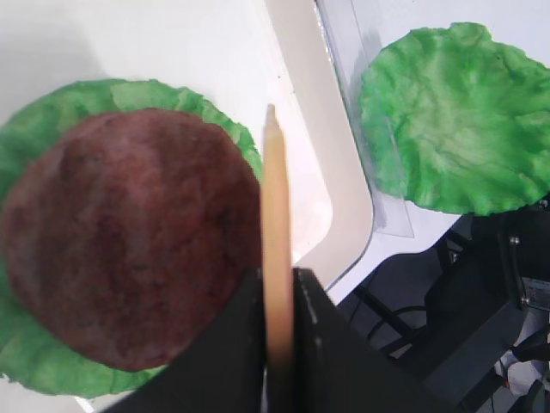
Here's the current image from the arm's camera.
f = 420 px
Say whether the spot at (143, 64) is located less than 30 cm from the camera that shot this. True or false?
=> True
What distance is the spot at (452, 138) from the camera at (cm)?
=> I'd say 24.3 cm.
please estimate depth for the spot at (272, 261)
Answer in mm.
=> The depth is 87 mm.
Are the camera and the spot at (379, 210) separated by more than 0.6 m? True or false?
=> False
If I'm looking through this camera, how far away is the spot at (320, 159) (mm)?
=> Maybe 241 mm.
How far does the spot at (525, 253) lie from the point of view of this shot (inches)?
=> It's roughly 15.2 in from the lens.
